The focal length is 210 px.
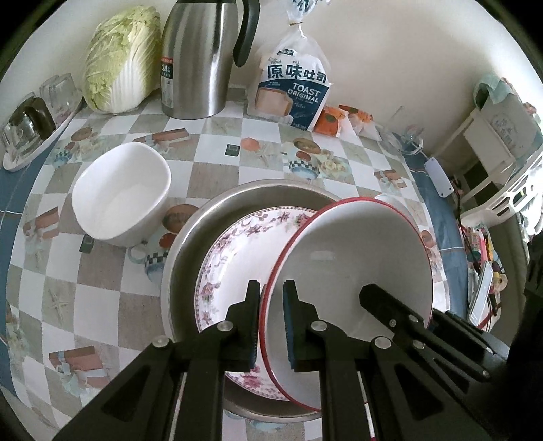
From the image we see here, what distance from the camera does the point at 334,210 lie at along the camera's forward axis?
0.355 ft

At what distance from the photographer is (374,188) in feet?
1.15

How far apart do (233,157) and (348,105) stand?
1.244ft

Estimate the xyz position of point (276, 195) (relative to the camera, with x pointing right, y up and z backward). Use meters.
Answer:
(0.006, 0.038, -0.213)

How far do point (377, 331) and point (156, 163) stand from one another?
255 millimetres

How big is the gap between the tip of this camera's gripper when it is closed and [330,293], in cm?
5.0

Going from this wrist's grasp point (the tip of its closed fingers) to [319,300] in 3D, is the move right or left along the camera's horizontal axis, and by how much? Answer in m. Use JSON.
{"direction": "right", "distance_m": 0.036}

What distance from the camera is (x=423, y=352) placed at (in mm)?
64

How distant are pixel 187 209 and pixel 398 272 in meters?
0.23

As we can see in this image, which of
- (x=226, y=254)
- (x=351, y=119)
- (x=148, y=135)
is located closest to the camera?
(x=226, y=254)

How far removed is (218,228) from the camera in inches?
7.09

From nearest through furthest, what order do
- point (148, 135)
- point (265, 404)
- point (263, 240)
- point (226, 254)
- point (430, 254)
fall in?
point (265, 404) < point (226, 254) < point (263, 240) < point (148, 135) < point (430, 254)

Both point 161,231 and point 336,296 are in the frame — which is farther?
point 161,231

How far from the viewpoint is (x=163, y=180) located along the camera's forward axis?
181 millimetres

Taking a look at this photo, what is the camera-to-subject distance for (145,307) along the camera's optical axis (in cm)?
18.0

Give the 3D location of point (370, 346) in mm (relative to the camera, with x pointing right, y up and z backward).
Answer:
(39, -45, -66)

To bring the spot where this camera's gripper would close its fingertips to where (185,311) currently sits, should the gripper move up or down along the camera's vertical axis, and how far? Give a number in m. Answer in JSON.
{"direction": "down", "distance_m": 0.026}

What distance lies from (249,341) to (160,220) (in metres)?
0.19

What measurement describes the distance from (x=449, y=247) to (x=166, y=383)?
56.0cm

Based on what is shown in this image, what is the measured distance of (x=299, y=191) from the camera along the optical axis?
0.22m

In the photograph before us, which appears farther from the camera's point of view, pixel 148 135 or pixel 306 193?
pixel 148 135

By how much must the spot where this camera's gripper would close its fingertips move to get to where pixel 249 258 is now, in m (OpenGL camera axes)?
(-0.020, 0.010, -0.068)

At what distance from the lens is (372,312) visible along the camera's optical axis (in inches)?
4.98

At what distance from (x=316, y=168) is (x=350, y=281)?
227 millimetres

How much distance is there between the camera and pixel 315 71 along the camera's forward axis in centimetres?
25.1

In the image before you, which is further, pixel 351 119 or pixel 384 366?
pixel 351 119

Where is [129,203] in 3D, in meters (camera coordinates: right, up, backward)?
(-0.178, 0.038, -0.216)
